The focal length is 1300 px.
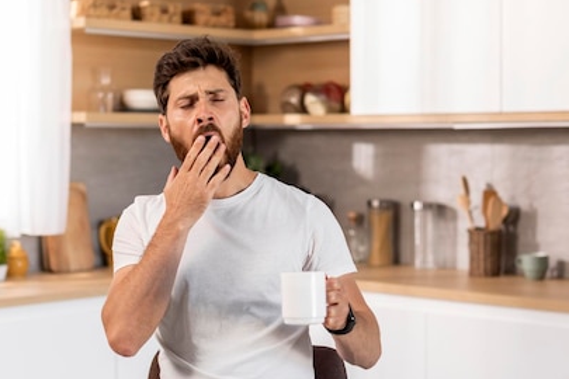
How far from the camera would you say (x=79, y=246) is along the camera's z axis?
199 inches

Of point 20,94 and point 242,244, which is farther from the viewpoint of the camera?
point 20,94

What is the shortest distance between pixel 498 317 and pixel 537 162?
2.81ft

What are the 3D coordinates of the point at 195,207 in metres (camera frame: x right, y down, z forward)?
(-0.19, 0.04, 2.81)

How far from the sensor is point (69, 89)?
15.9 ft

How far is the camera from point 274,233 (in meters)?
2.93

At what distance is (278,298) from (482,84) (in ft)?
6.57

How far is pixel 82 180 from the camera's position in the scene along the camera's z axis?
519 cm

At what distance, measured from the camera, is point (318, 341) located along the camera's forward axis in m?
4.70

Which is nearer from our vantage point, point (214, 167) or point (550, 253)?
point (214, 167)

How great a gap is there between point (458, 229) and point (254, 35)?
119cm

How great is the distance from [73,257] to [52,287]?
509 millimetres

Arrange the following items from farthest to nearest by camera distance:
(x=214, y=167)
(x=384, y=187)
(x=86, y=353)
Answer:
(x=384, y=187) → (x=86, y=353) → (x=214, y=167)

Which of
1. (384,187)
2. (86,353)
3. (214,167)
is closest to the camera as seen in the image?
(214,167)

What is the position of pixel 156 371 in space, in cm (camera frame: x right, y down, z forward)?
(-29, 41, 294)

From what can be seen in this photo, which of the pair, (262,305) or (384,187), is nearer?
(262,305)

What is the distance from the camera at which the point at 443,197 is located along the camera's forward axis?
17.1 feet

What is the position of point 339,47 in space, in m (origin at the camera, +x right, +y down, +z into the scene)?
(0.23, -0.61, 5.50)

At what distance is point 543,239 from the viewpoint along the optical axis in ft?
16.2

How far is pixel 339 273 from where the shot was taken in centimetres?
294

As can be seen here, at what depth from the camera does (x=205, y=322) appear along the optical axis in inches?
111

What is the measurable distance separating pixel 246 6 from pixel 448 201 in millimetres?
1344

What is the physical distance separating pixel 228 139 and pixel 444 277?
2060mm
